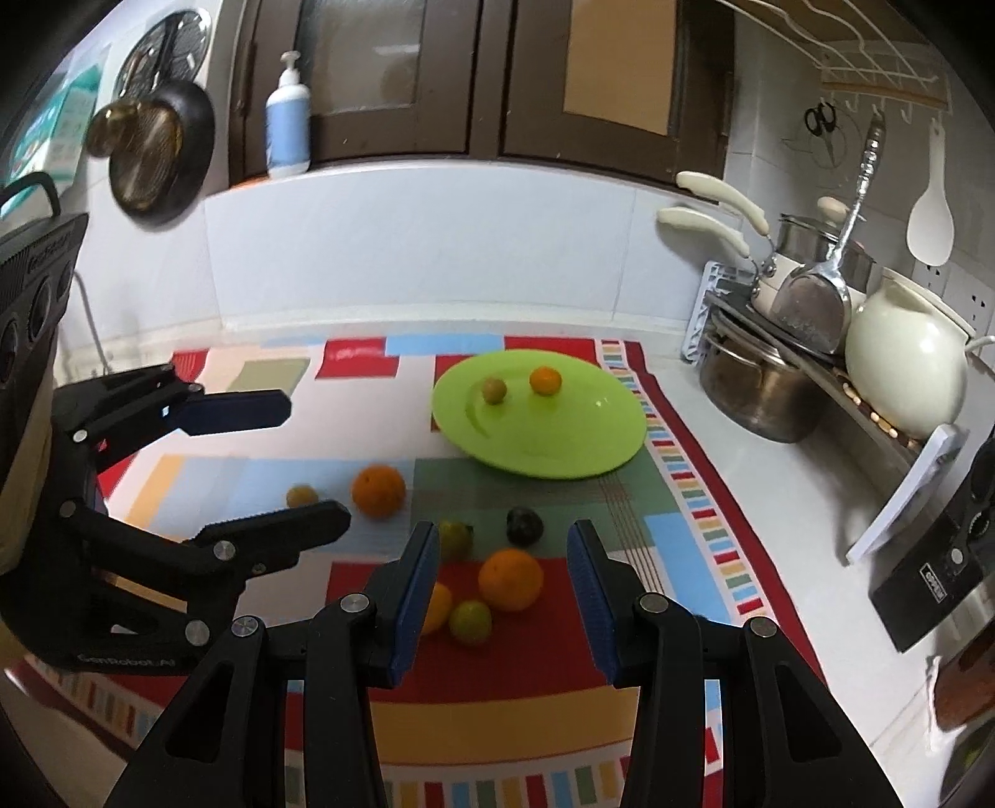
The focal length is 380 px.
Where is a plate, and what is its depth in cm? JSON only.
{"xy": [585, 430], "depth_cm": 37.4}
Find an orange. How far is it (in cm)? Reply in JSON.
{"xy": [509, 579], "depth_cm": 21.0}
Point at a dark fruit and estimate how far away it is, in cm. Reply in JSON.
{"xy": [523, 523], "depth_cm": 25.8}
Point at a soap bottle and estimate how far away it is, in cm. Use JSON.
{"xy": [288, 158], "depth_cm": 33.4}
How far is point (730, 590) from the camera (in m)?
0.237
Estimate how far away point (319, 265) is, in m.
0.425
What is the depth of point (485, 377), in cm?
42.5
